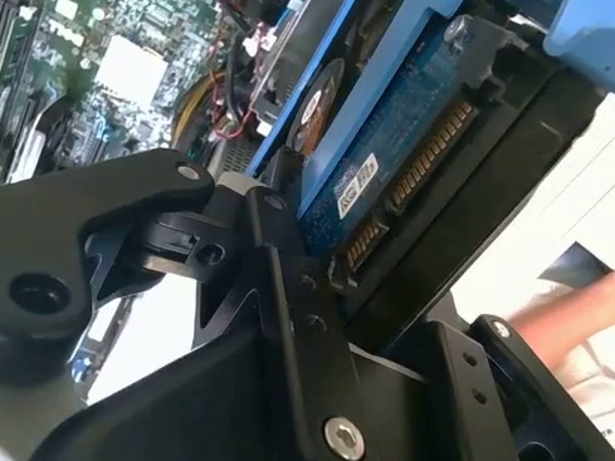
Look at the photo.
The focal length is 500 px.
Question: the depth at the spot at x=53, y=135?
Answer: about 0.376 meters

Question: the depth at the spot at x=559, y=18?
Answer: about 0.078 meters

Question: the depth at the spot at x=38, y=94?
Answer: about 0.403 meters

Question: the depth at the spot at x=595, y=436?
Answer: about 0.097 meters

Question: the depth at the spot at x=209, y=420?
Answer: about 0.067 meters

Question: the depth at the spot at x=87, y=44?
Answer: about 0.383 meters

